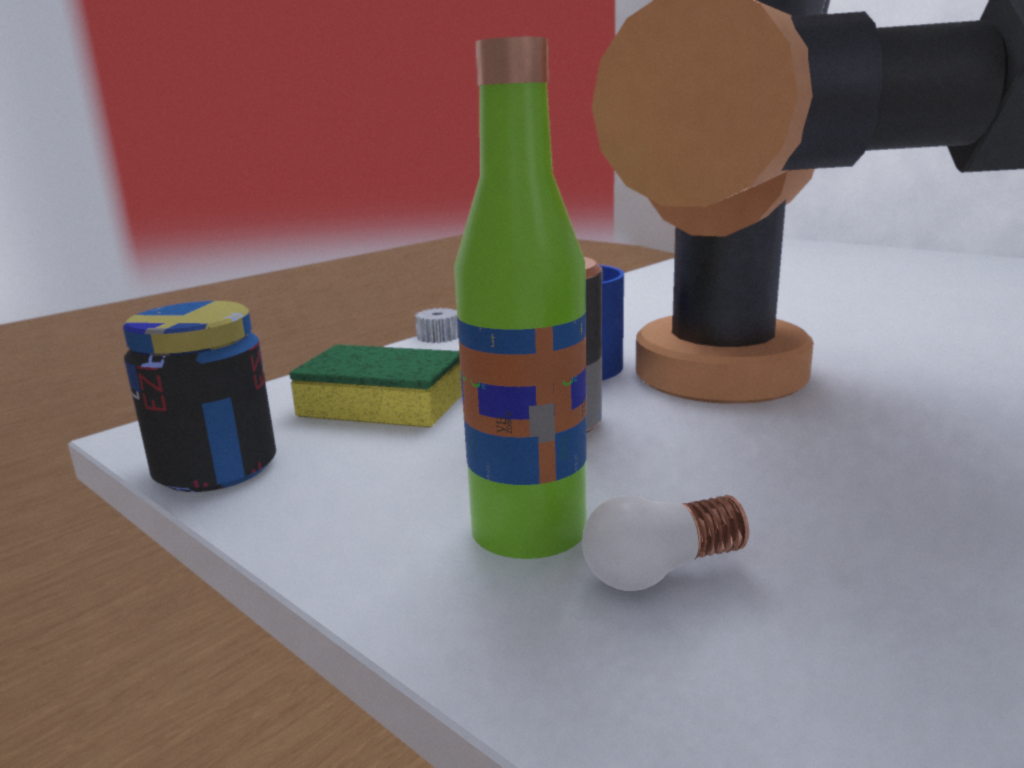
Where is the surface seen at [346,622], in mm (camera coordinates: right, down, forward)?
(-71, 102, 324)

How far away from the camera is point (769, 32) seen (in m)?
0.338

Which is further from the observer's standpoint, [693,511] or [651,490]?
[651,490]

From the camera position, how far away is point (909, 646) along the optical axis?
0.296 metres

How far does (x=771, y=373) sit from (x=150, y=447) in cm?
40.5

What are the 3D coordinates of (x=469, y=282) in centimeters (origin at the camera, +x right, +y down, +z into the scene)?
(-1.8, -4.4, 32.8)

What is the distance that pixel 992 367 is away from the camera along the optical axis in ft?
1.933

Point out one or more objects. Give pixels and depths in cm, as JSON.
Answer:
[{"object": "gear", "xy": [437, 325], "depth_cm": 70.3}, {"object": "bottle", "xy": [521, 321], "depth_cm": 32.4}]

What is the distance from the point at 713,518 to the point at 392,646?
5.90 inches

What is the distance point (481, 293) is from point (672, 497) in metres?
0.170

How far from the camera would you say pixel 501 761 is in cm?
25.3

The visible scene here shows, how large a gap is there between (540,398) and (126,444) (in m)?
0.329

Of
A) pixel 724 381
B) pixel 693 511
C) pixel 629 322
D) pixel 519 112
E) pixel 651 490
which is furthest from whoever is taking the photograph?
pixel 629 322

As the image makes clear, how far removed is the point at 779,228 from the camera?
534 mm

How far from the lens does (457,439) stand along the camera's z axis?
500mm

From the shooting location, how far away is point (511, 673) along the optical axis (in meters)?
0.291

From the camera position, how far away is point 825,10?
48.4 cm

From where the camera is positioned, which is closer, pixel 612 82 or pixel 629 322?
pixel 612 82
